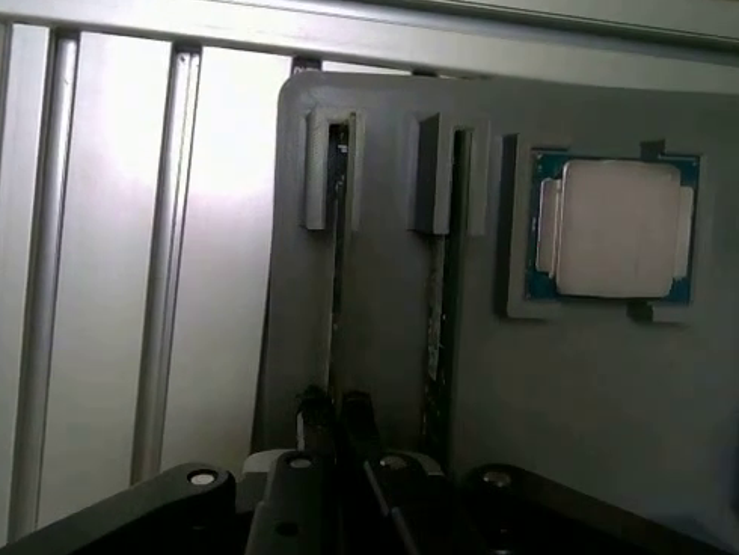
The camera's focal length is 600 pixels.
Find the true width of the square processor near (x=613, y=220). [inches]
2.0 in
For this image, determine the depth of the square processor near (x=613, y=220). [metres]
0.178 m
